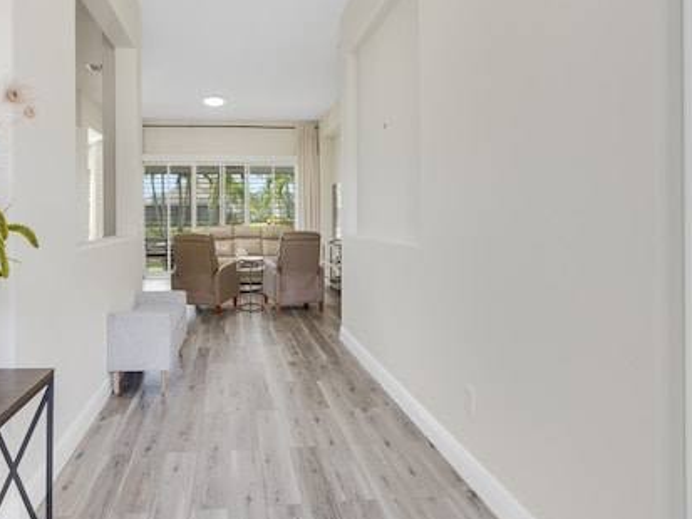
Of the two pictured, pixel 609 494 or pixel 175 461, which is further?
pixel 175 461

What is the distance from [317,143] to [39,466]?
7539 millimetres

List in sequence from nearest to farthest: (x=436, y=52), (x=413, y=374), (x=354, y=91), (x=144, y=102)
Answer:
(x=436, y=52), (x=413, y=374), (x=354, y=91), (x=144, y=102)

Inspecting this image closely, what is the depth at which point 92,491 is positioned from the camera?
6.75 ft

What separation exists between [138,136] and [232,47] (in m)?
1.63

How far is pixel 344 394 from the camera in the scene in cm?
332

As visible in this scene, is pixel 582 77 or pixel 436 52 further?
pixel 436 52

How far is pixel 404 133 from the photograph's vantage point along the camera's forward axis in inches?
129

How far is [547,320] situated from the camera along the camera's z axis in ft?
5.75

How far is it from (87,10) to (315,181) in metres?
5.99

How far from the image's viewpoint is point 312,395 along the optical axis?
10.7 feet

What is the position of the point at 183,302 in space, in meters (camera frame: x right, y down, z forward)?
(-1.32, 0.34, 4.02)

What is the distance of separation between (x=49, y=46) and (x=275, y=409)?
2229mm

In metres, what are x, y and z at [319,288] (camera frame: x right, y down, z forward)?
(-0.34, 0.33, 6.07)

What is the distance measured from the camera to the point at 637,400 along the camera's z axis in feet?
4.68

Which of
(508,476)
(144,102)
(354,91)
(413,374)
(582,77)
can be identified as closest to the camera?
(582,77)

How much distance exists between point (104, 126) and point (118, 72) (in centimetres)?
47

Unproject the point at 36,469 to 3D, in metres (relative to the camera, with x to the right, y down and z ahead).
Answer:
(-1.24, 0.84, 1.97)

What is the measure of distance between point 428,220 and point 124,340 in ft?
6.43

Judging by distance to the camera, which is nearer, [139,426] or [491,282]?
[491,282]

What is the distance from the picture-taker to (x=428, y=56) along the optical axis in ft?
8.44

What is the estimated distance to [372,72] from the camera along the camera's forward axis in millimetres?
3843

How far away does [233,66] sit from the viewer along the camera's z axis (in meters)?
5.56
